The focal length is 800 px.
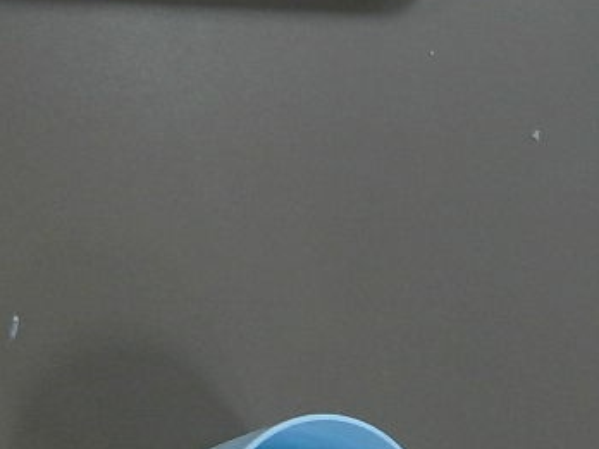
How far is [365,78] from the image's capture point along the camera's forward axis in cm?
37.4

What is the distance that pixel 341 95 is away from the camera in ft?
1.199

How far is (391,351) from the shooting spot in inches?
13.58

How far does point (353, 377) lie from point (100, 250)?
4.60 inches

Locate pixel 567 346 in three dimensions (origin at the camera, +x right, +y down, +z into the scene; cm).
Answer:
(12.8, 5.9, 38.6)

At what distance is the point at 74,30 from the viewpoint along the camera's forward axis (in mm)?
320

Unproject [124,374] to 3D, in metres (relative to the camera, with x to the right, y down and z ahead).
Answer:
(-0.065, 0.056, 0.295)

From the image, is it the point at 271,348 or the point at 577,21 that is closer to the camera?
the point at 271,348

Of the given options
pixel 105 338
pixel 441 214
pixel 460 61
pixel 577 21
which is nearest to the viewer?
pixel 105 338

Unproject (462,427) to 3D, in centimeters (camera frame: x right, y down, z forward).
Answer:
(7.1, 8.9, 35.0)

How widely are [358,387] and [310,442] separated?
0.224ft

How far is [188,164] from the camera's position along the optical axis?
32.6 centimetres

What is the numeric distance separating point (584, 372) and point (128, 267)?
8.85 inches

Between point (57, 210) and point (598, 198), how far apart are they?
27.1cm

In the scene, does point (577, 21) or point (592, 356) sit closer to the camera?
point (592, 356)

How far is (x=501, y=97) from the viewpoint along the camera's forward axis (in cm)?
40.5

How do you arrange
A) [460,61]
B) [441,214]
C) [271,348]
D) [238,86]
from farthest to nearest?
[460,61], [441,214], [238,86], [271,348]

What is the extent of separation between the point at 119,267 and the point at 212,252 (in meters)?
0.038

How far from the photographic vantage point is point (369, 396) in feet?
1.099

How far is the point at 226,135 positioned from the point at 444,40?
0.130 metres

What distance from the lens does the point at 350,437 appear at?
0.820ft

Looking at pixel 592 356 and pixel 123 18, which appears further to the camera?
pixel 592 356

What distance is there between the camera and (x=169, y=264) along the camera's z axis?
31.3 centimetres
